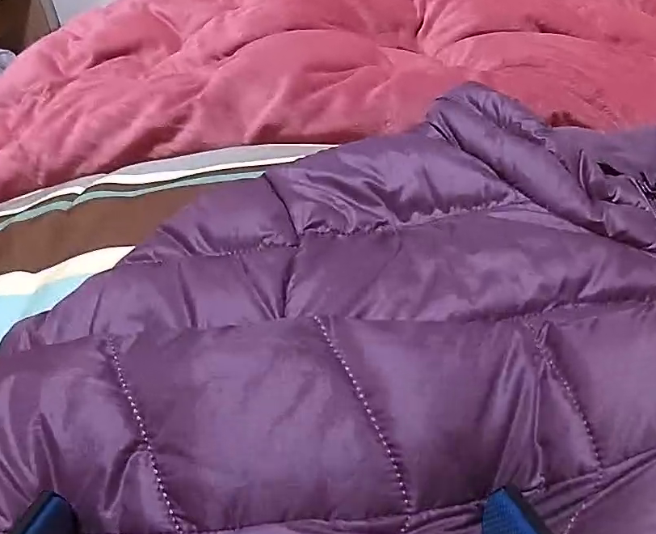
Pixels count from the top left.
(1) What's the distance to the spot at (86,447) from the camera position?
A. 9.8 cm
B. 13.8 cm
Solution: A
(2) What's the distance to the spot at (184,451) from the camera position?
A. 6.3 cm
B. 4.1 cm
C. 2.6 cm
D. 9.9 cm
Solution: D
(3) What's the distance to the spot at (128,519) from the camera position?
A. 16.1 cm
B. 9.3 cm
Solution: B
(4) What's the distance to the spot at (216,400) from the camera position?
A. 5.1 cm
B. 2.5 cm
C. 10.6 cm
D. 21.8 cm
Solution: C
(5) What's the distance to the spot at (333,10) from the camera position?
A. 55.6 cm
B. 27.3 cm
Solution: A
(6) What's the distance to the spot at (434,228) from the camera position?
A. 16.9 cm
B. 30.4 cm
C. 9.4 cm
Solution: A
